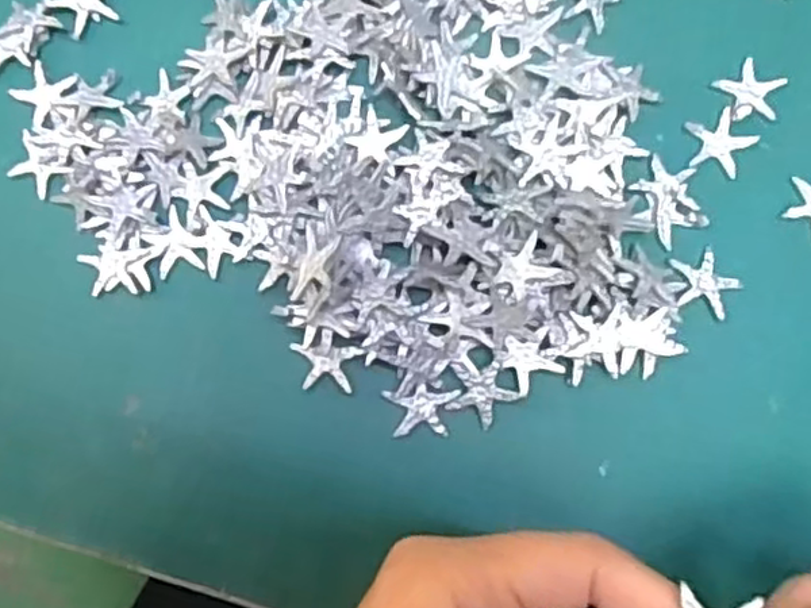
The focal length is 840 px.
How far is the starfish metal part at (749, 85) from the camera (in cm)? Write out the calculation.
Endpoints: (711, 83), (787, 83)
Physical size ≈ 2.7 cm
Size in the image = 787 - 711 = 76 px
Distance = focal length × physical size / size in the image = 840 × 2.7 / 76 = 29.8 cm
